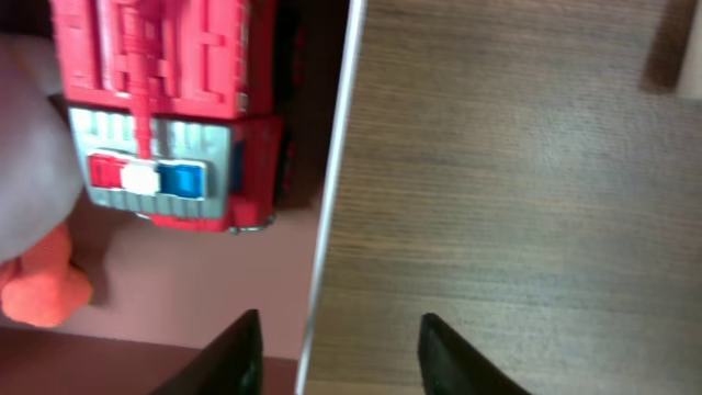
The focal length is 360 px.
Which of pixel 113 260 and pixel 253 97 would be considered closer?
pixel 253 97

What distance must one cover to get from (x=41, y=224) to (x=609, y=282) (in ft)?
0.873

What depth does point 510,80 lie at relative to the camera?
158mm

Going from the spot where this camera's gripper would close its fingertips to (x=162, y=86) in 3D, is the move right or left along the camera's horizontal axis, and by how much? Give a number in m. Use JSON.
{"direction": "left", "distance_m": 0.047}

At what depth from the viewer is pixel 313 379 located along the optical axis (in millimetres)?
207

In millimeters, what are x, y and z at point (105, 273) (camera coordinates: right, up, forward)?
(-124, -40, 181)

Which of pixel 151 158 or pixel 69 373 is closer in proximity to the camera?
pixel 151 158

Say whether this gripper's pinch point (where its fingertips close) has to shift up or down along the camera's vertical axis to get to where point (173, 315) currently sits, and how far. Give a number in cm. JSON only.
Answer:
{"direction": "down", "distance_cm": 2.9}

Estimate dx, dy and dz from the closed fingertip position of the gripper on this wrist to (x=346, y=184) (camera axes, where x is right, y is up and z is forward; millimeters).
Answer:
(-1, 40, 76)

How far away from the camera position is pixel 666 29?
153 mm

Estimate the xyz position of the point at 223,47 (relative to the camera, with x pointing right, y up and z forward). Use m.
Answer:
(-0.031, 0.036, 0.087)

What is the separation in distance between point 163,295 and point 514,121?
196mm

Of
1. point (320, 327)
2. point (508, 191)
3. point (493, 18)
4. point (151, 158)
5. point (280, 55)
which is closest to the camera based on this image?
point (151, 158)

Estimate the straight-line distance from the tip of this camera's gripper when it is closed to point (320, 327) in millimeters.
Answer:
109

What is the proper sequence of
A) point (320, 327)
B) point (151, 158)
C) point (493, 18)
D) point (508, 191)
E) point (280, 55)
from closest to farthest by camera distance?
1. point (151, 158)
2. point (280, 55)
3. point (493, 18)
4. point (508, 191)
5. point (320, 327)

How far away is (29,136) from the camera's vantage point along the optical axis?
0.125 m

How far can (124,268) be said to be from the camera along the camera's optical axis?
18.1 cm

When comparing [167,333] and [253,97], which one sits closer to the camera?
[253,97]

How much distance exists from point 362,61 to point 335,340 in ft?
0.482

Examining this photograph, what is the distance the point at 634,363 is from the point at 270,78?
0.846ft

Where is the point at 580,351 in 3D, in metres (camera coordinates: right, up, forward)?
(0.137, -0.091, 0.207)

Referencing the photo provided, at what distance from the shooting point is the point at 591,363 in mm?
209

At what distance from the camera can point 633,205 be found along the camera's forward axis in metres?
0.179

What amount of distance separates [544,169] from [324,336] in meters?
0.144

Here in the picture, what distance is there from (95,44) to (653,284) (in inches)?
10.53

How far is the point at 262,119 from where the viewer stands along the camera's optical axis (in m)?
0.113

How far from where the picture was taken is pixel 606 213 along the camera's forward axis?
0.589 ft
